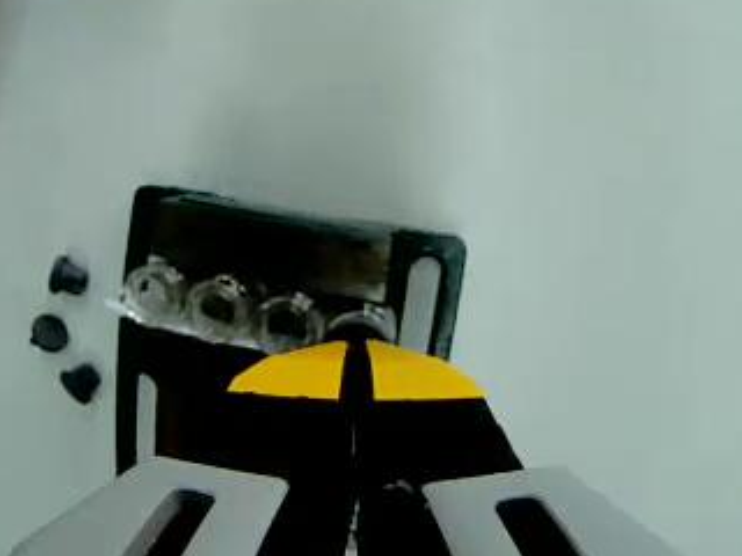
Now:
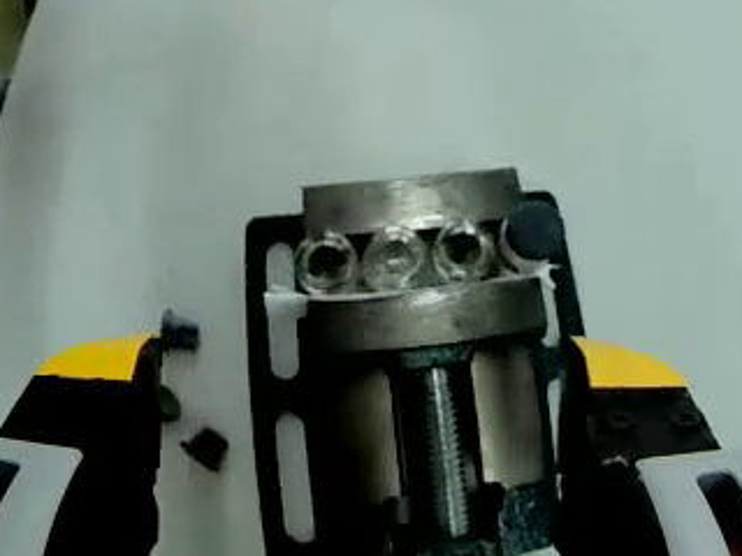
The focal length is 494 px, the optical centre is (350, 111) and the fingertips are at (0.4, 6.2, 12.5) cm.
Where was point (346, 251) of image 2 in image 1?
[177, 284]
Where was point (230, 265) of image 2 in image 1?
[118, 228]
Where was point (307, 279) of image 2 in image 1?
[143, 300]
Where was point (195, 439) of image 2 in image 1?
[76, 370]
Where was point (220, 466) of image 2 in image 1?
[91, 399]
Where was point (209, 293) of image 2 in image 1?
[99, 248]
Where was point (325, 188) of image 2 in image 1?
[183, 200]
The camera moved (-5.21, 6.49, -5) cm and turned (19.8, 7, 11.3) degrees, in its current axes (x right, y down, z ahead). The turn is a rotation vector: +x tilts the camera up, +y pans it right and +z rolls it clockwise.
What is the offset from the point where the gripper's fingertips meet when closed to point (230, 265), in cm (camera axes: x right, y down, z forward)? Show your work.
Match in image 1: (118, 228)
Lens distortion: noticeable, but triangulation still works here
Without the rotation = (118, 228) rotated by (-19.8, -7, -11.3) degrees = (41, 517)
Shift in y = 517 − 265 = 252 px
Pixels from centre = 517 − 111 = 406 px
Depth = (focal length × move down − pixels from centre × move ahead) / shift = (494 × 6.49 − 406 × (-5)) / 252 = (3206.06 − (-2030)) / 252 = 5236.06 / 252 = 20.8 cm
Right of the camera ≈ -5.3 cm
Down from the camera ≈ 6.8 cm
From the fingertips = (right, down, depth) − fingertips = (-5.3, 6.8, 20.8) − (0.4, 6.2, 12.5) = (-5.7, 0.6, 8.3) cm
If I closed now, would that point be between the fingertips? no
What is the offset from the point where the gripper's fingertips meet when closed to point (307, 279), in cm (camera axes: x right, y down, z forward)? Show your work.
Match in image 1: (143, 300)
Lens distortion: too large to triangulate
Depth by eye ≈ 15.4 cm
Right of the camera ≈ -1.4 cm
Down from the camera ≈ 5.5 cm
From the fingertips = (right, down, depth) − fingertips = (-1.4, 5.5, 15.4) − (0.4, 6.2, 12.5) = (-1.8, -0.7, 2.9) cm
If I closed now, would that point be between the fingertips? no
